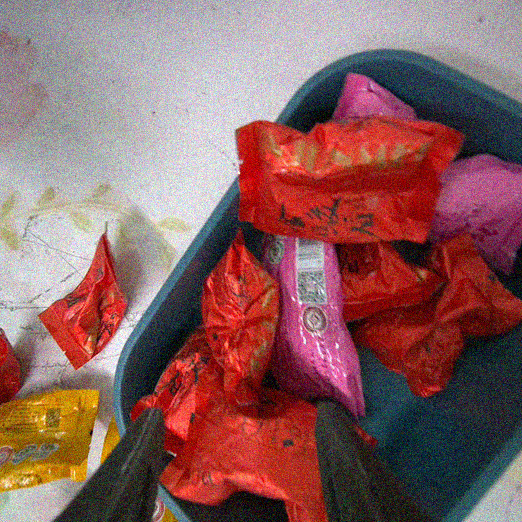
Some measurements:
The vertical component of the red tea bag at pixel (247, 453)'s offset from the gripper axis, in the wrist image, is 0.043 m down.
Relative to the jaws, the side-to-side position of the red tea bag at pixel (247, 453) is 0.004 m to the right.
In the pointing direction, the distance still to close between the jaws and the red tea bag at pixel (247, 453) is 0.018 m.
